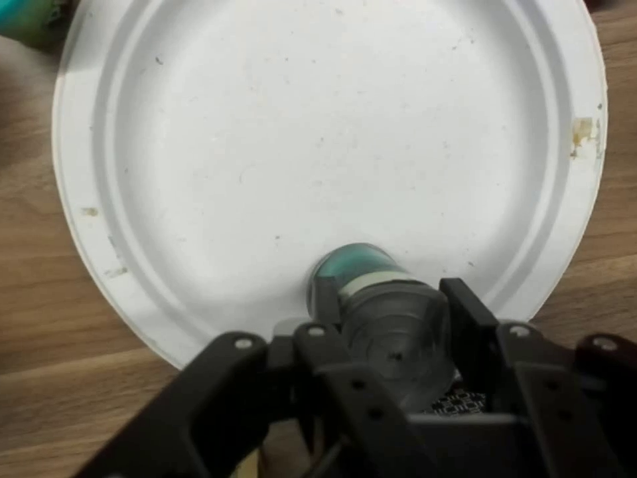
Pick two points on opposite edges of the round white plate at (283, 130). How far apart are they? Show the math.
True span ≈ 21.7 cm
Edge pixels: (58, 183), (598, 183)
Apparent span = 598 - 58 = 540 px
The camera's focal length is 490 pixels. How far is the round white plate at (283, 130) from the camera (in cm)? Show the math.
Distance from the camera = focal length · true span / apparent span = 490 · 21.7 / 540 = 19.7 cm
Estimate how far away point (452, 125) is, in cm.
21.0
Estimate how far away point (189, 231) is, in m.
0.208
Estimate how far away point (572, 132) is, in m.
0.196
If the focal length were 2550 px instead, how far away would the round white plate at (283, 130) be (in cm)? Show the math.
Distance from the camera = focal length · true span / apparent span = 2550 · 21.7 / 540 = 102.5 cm
